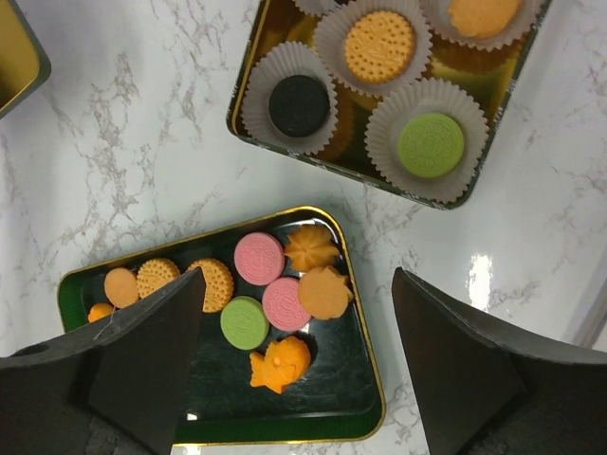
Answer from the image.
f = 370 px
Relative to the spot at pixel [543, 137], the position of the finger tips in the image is lower.
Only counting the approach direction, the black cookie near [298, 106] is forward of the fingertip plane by 17.1 centimeters.
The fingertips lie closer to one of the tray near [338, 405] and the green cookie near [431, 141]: the green cookie.
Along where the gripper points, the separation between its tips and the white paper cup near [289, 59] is 19.2 centimeters.
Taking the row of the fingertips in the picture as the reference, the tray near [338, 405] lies below it.
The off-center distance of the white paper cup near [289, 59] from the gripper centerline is 0.6 centimeters left.
